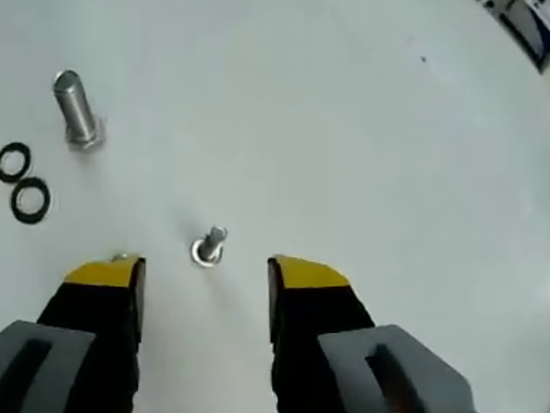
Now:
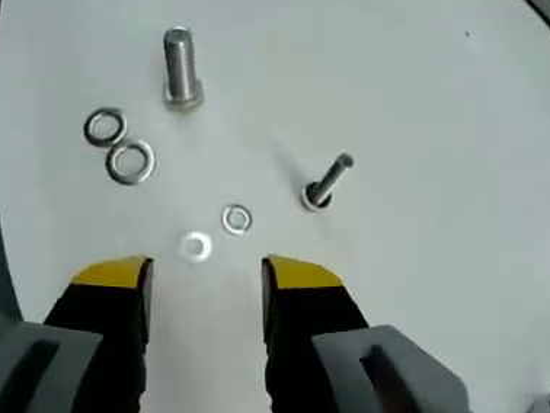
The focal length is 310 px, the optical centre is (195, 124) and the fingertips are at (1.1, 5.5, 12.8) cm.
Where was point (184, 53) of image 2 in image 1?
[74, 97]
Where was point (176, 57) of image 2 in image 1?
[67, 101]
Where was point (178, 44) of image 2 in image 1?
[66, 90]
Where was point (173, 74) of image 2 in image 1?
[69, 117]
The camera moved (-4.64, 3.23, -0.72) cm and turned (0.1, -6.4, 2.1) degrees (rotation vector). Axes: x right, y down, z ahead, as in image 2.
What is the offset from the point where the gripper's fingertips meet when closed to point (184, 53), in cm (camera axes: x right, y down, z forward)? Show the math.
Same point in image 1: (74, 97)
Lens distortion: too large to triangulate
Depth: about 19.3 cm
Right of the camera = (x - centre x) * depth / focal length = (184 - 195) * 19.3 / 310 = -0.7 cm
Down from the camera = (y - centre y) * depth / focal length = (53 - 124) * 19.3 / 310 = -4.4 cm
From the fingertips = (right, down, depth) - fingertips = (-0.7, -4.4, 19.3) - (1.1, 5.5, 12.8) = (-1.8, -9.9, 6.5) cm
Between the fingers? no
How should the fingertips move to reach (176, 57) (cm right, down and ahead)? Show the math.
Same point in image 1: (67, 101)
Lens distortion: too large to triangulate
Depth: about 19.4 cm
Right of the camera = (x - centre x) * depth / focal length = (176 - 195) * 19.4 / 310 = -1.2 cm
Down from the camera = (y - centre y) * depth / focal length = (57 - 124) * 19.4 / 310 = -4.2 cm
From the fingertips = (right, down, depth) - fingertips = (-1.2, -4.2, 19.4) - (1.1, 5.5, 12.8) = (-2.3, -9.7, 6.6) cm
Between the fingers? no
